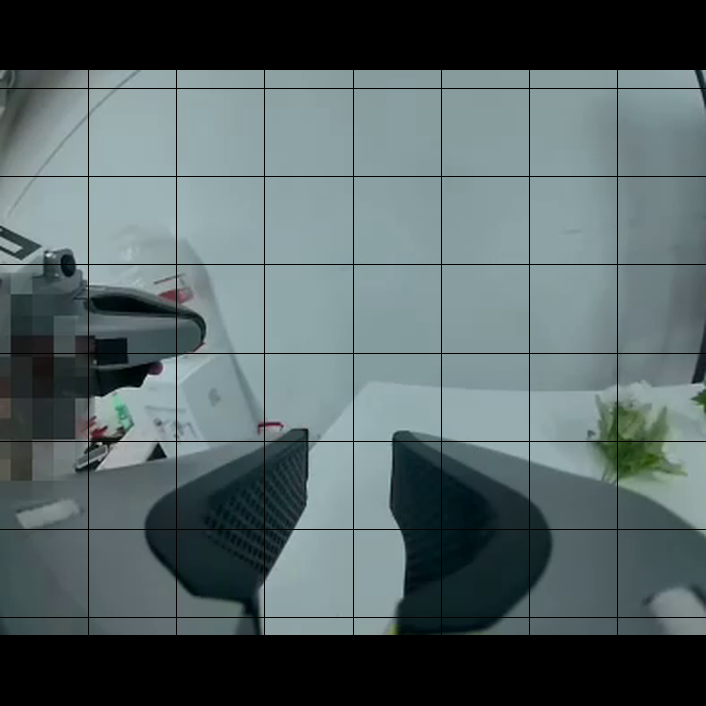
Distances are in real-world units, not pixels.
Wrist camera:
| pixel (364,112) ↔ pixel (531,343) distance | 898 mm. |
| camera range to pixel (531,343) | 807 mm. |
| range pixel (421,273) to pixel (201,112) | 971 mm. |
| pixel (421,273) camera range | 780 mm. |
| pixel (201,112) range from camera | 650 mm. |
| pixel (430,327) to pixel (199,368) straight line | 801 mm. |
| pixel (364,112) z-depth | 592 mm. |
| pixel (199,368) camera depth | 889 mm. |
